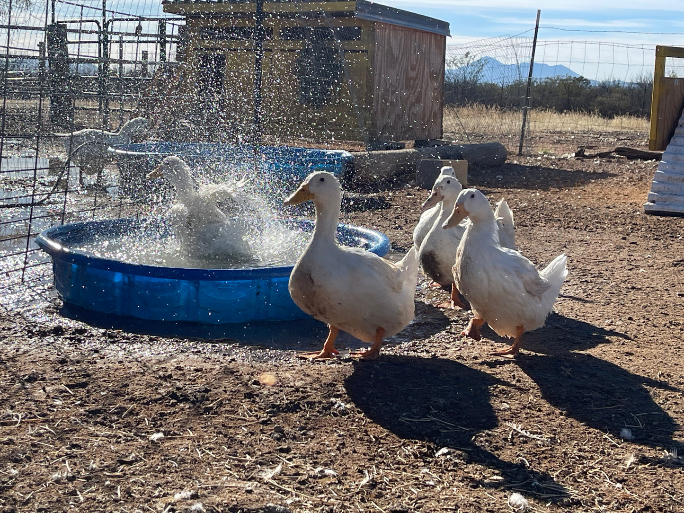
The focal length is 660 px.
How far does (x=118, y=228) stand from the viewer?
6.01 m

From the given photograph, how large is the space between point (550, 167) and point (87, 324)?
11.2 metres

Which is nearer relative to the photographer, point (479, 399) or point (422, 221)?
point (479, 399)

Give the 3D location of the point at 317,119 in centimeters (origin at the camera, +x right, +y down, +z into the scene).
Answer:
(-52, -293, 1421)

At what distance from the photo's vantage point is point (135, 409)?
309 centimetres

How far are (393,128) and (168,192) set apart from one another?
7.52 metres

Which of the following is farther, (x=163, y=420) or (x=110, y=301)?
(x=110, y=301)

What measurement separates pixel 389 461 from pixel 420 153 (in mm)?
9336

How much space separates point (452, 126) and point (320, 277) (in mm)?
16920

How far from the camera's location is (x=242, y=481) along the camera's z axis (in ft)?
8.21

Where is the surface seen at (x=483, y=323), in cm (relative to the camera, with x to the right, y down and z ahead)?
(103, 49, 486)

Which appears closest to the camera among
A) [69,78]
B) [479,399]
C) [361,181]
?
[479,399]

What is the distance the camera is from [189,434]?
2.87 meters

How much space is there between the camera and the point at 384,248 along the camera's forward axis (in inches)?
206

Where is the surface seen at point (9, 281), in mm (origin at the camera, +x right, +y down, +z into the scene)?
(-2652, 202, 5301)

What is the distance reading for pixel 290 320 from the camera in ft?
16.0

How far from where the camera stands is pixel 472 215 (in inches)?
164

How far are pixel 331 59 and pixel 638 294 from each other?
10072mm

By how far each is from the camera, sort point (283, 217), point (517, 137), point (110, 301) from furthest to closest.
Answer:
point (517, 137) → point (283, 217) → point (110, 301)

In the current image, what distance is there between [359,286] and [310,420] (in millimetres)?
948

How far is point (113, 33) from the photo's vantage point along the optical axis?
997 cm

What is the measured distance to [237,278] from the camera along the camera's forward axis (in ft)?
14.5

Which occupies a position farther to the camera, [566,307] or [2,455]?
[566,307]
